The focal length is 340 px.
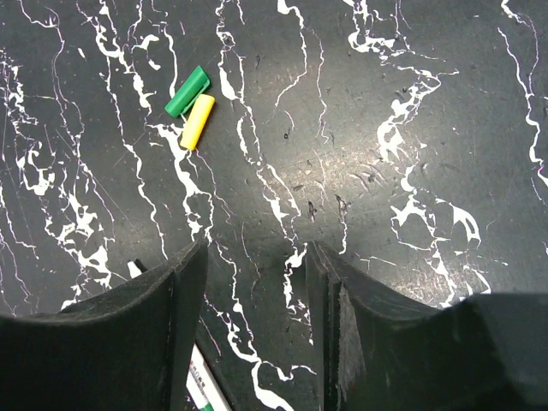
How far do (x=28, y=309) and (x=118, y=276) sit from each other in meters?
0.09

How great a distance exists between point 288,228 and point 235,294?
2.52 inches

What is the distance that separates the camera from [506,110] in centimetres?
21.6

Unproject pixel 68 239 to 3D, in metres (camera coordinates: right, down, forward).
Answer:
(-0.172, 0.026, 0.279)

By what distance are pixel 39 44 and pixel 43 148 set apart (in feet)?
0.29

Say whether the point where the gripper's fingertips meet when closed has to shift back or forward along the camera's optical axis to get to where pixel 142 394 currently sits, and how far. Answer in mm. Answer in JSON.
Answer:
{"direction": "back", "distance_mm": 76}

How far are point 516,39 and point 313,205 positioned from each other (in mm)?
169

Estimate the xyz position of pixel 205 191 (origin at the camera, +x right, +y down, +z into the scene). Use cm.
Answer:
(-5.3, -1.3, 25.6)

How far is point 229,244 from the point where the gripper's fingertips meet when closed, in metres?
0.11

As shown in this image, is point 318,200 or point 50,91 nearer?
point 318,200

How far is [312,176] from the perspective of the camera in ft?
0.79

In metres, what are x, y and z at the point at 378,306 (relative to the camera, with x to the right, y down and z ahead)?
(0.023, 0.022, 0.075)

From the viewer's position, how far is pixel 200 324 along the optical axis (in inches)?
10.07

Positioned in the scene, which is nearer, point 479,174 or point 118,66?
point 479,174

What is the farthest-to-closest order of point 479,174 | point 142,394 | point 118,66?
point 118,66 > point 479,174 > point 142,394

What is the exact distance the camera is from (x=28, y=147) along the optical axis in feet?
0.94

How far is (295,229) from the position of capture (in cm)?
24.2

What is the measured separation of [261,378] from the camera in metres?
0.25

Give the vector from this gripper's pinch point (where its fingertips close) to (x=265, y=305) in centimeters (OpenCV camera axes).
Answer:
(0.2, 5.4, 9.7)

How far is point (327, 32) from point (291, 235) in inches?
5.80

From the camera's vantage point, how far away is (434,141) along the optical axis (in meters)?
0.23

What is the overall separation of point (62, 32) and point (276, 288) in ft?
0.91

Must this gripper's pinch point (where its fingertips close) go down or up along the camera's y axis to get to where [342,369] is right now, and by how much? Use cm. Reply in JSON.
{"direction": "down", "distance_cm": 2.2}

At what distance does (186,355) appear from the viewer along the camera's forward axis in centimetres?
10.8

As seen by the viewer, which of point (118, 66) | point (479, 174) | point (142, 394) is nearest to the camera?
point (142, 394)

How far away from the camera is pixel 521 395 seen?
0.03 metres

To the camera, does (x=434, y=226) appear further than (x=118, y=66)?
No
